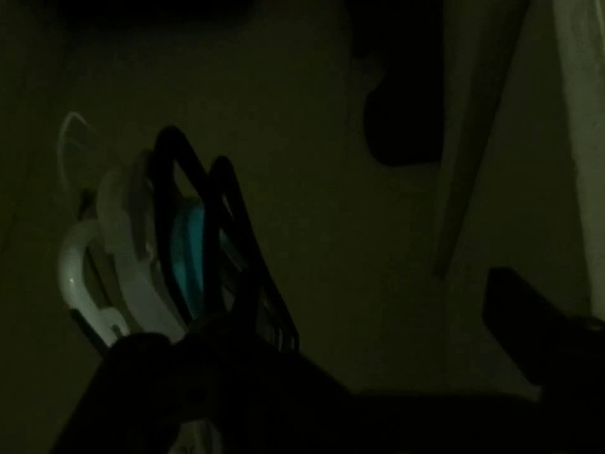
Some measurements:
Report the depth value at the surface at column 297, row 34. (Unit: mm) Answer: roughly 948 mm
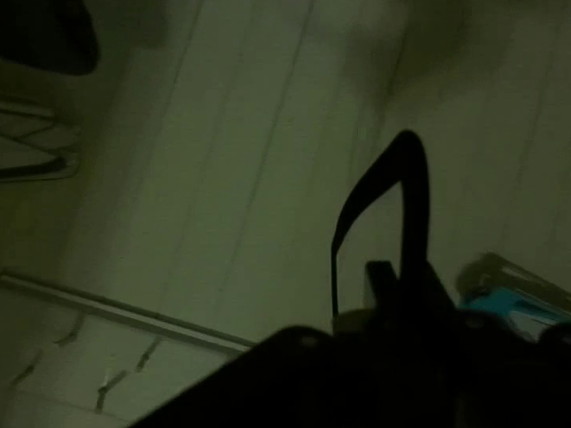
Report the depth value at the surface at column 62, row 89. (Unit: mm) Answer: roughly 875 mm
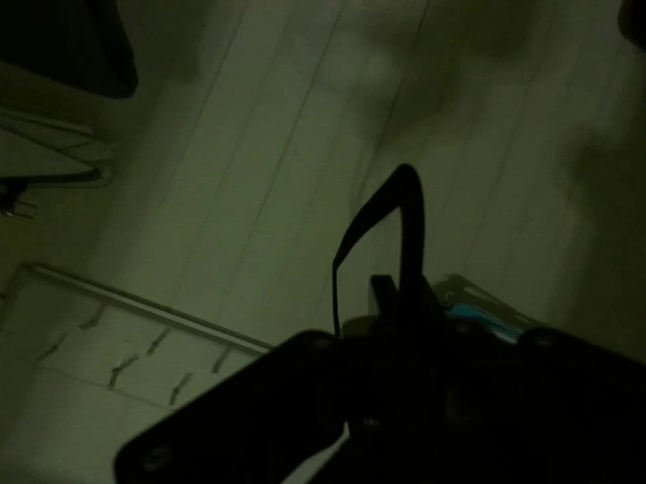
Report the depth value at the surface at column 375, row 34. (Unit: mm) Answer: roughly 943 mm
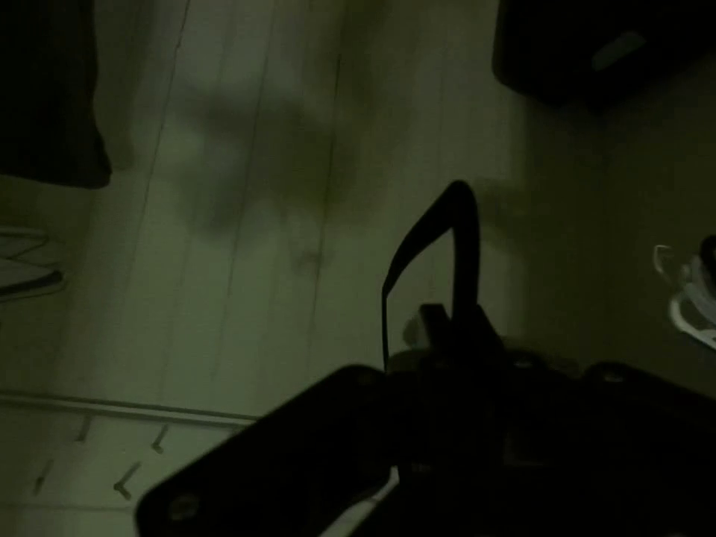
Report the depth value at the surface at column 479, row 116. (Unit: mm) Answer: roughly 1293 mm
